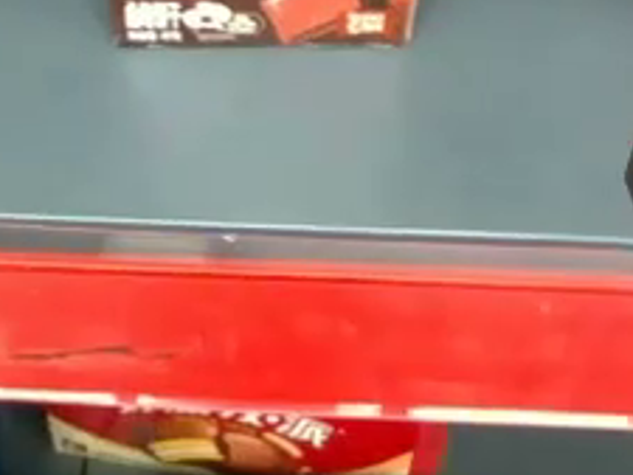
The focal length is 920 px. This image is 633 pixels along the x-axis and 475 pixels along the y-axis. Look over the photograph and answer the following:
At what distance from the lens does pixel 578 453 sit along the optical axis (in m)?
0.656

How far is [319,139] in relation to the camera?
0.254 meters

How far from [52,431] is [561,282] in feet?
1.545

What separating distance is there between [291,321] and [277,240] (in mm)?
21

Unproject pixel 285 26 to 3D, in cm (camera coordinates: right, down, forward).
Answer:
(-1.0, -6.3, 27.3)

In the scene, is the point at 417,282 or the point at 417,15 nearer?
the point at 417,282

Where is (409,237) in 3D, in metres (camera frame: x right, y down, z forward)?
(0.023, 0.000, 0.234)

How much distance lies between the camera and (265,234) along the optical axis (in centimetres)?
23.1

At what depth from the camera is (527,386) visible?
250mm

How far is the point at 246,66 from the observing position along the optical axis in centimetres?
27.1

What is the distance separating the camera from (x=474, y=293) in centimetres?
23.1

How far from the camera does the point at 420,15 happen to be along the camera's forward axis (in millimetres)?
291

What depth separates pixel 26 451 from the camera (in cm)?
61.2

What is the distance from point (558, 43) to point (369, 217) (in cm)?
9.7

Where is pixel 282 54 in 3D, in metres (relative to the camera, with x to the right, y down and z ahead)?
(-0.010, -0.055, 0.275)

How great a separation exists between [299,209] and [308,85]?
4.7 centimetres

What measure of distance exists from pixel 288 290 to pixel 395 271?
0.026 m

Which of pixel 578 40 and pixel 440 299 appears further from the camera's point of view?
pixel 578 40

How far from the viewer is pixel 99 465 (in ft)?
2.023

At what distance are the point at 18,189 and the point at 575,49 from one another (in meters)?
0.171

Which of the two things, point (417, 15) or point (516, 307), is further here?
point (417, 15)
